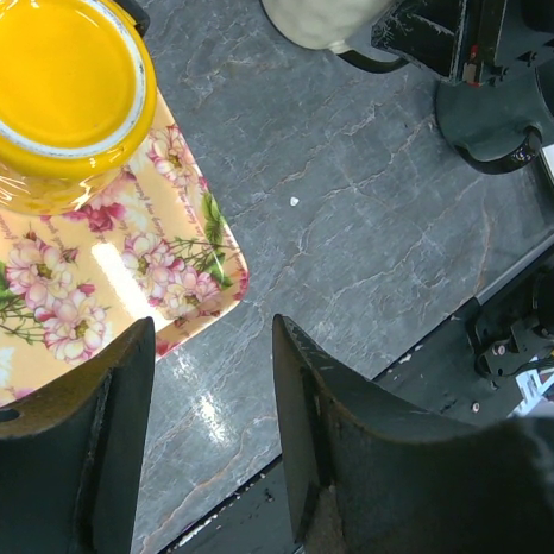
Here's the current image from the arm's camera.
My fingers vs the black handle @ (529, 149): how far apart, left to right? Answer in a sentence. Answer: Laterally, the black handle @ (529, 149) lies away from the gripper tips by 22.0 cm to the right.
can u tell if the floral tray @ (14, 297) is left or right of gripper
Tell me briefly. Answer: The floral tray @ (14, 297) lies to the gripper's left.
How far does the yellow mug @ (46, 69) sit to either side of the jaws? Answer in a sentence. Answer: The lateral offset of the yellow mug @ (46, 69) from the gripper fingertips is 6.4 cm to the left.
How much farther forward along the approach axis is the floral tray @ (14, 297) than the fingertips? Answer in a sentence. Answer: Ignoring sideways offset, the floral tray @ (14, 297) is ahead of the fingertips along the approach axis by 6.6 cm.
